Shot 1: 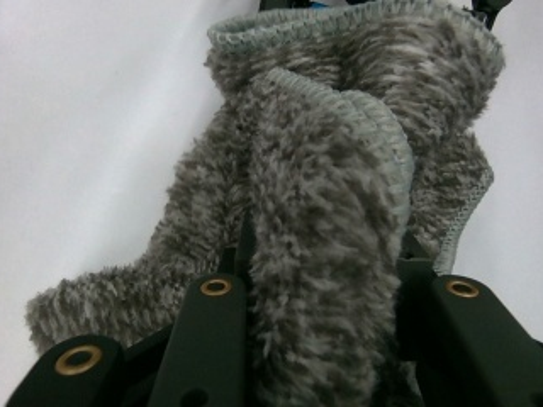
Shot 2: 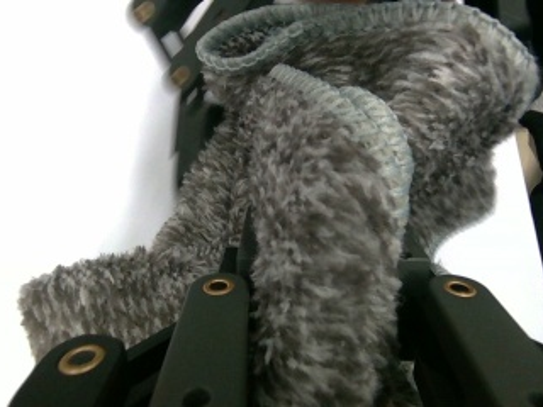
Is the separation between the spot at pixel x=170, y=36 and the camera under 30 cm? Yes
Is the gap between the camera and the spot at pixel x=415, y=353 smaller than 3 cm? No
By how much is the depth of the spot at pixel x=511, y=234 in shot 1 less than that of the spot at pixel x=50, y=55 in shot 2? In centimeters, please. 4.4
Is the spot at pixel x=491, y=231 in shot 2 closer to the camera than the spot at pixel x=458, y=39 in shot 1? No
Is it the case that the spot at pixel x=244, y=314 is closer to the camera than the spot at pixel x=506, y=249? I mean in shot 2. Yes
